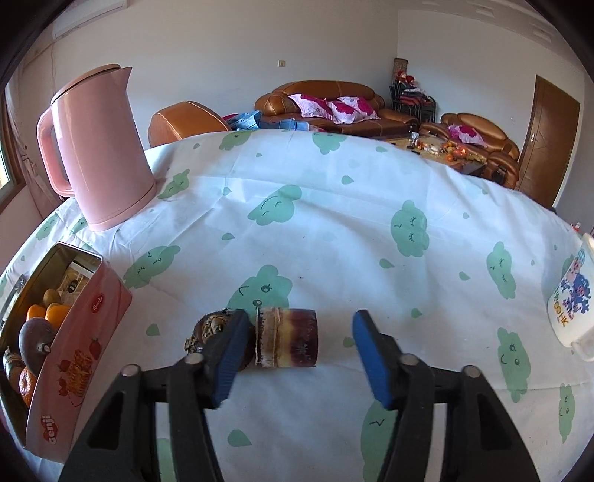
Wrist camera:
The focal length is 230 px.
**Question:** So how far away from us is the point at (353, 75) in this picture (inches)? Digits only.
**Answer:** 100.1

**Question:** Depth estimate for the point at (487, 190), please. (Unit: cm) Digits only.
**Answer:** 19.7

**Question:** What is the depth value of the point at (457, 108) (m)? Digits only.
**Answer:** 2.462

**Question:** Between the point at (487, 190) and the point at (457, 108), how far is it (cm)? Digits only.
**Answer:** 401.2

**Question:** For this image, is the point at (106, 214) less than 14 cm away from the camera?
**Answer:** no

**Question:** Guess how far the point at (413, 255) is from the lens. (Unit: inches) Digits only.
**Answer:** 7.6

